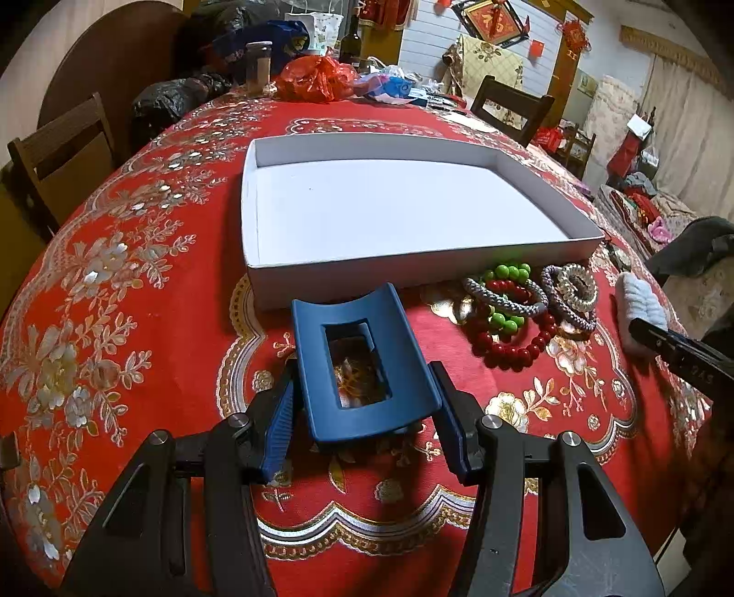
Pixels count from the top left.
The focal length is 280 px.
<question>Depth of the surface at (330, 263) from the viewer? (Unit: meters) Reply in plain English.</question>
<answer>Along the camera's viewing axis, the surface at (330, 263) is 0.135 m out.</answer>
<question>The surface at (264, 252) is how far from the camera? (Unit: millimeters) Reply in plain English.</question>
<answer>Looking through the camera, the surface at (264, 252) is about 180 mm away.</answer>
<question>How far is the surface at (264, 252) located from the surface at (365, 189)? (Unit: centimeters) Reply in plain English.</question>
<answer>The surface at (264, 252) and the surface at (365, 189) sit about 12.1 cm from each other.</answer>
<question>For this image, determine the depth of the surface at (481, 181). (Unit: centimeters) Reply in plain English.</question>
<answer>The camera sees the surface at (481, 181) at a depth of 31.1 cm.</answer>
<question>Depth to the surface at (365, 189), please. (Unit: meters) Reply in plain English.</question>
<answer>In camera coordinates, the surface at (365, 189) has a depth of 0.250 m.</answer>
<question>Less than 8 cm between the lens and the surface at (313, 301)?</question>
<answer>Nope.</answer>
